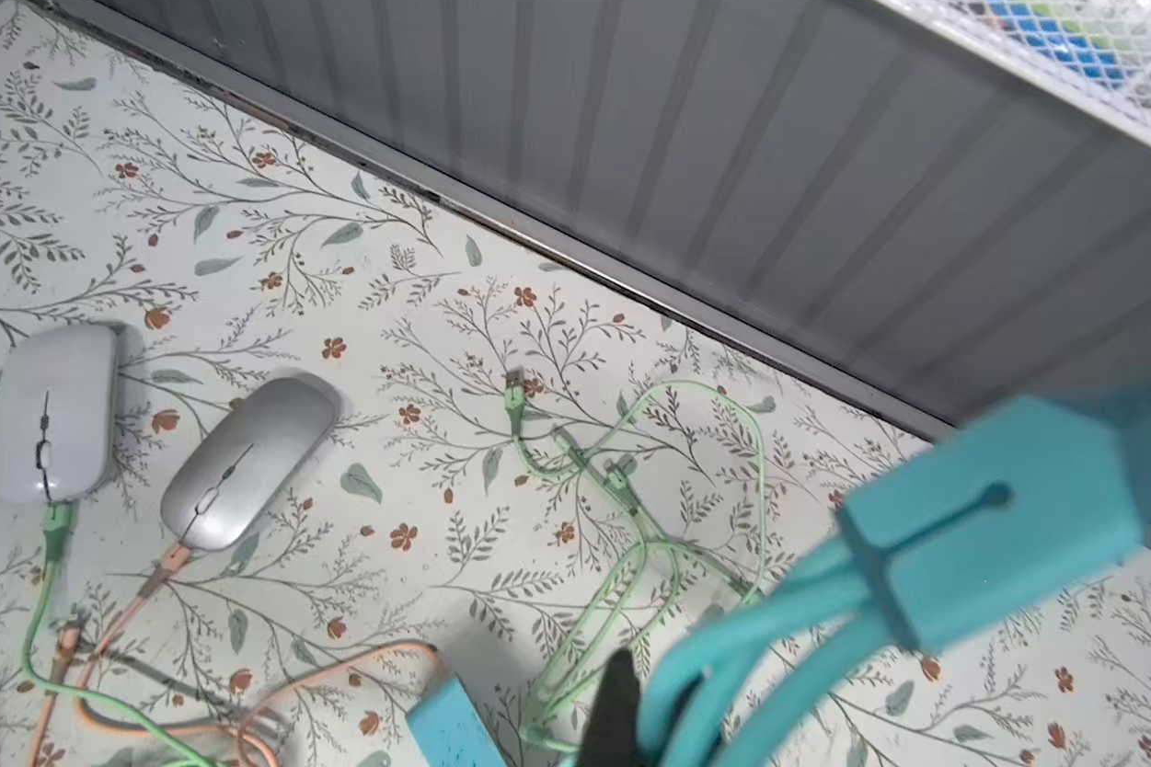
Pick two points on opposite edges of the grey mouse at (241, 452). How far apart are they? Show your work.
Real size ~ 5.5 cm
Edges: (214, 429), (281, 485)
Size in the image = sqrt((281 - 214)**2 + (485 - 429)**2) = 87 px
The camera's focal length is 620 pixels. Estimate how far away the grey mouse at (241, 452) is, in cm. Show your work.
Depth = focal length * real size / size in the image = 620 * 5.5 / 87 = 39.2 cm
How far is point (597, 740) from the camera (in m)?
0.075
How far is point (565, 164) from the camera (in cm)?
49.7
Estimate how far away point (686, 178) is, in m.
0.463
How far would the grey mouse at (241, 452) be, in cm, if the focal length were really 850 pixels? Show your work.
Depth = focal length * real size / size in the image = 850 * 5.5 / 87 = 53.7 cm
